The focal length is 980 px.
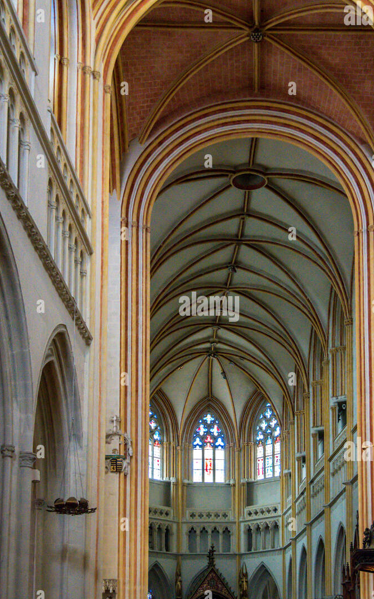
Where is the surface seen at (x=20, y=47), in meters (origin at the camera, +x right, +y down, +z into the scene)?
(-1.99, -3.03, 11.98)

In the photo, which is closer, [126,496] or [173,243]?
[126,496]

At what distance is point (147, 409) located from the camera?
909 inches

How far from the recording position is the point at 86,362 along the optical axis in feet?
51.8

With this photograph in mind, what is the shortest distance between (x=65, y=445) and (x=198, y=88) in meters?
11.9

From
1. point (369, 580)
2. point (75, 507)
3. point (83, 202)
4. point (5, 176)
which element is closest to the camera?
point (5, 176)

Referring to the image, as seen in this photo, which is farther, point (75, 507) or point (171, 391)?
point (171, 391)

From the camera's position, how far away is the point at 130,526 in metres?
21.9

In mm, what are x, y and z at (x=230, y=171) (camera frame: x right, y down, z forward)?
(1158, -3430, 26582)

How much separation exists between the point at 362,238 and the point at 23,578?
14509 mm

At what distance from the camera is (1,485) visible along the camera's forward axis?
10.7 meters

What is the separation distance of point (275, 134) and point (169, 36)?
375cm

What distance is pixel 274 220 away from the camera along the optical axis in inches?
1142

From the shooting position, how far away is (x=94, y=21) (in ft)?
57.9

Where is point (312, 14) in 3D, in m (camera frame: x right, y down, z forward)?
(2.73, -6.19, 21.59)

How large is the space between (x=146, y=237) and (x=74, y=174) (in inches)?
332

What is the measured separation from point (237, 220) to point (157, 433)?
52.2 ft

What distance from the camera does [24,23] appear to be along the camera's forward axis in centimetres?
1245

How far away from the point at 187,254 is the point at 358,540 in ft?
34.0

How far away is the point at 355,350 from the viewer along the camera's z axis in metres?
26.3

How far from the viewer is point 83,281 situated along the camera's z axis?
15911 mm

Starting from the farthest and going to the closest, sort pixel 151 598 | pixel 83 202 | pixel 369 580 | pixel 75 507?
pixel 151 598, pixel 369 580, pixel 83 202, pixel 75 507

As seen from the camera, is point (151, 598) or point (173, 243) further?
point (151, 598)
